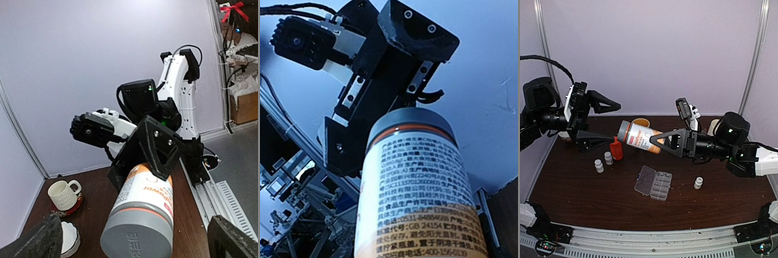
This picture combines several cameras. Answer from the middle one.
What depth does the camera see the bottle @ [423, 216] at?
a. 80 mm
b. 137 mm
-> a.
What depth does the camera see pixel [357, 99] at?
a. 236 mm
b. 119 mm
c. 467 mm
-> a.
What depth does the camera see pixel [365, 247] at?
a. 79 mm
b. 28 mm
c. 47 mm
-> a.
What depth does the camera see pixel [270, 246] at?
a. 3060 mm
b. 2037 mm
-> a.
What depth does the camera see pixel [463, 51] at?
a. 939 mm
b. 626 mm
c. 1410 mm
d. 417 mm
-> b.
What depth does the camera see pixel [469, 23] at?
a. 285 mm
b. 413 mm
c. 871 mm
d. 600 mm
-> d.
